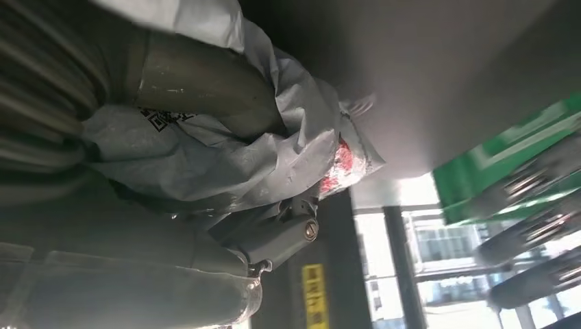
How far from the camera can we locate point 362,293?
35.8 cm

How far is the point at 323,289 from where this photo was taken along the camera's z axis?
351 millimetres

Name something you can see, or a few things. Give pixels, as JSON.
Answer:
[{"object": "package", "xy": [227, 147]}]

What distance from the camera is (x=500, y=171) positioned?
382 millimetres

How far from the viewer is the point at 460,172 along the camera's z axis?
1.408 feet

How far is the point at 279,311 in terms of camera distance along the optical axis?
1.100ft

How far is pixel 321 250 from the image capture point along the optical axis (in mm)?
367
